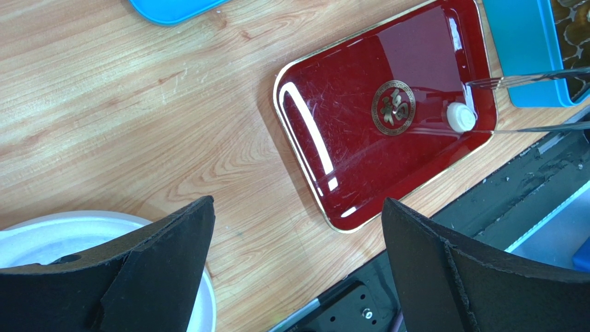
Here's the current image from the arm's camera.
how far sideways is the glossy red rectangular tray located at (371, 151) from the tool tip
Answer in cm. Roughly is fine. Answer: 7 cm to the right
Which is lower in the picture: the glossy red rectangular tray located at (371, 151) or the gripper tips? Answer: the gripper tips
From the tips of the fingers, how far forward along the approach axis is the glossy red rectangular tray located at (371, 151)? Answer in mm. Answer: 128 mm
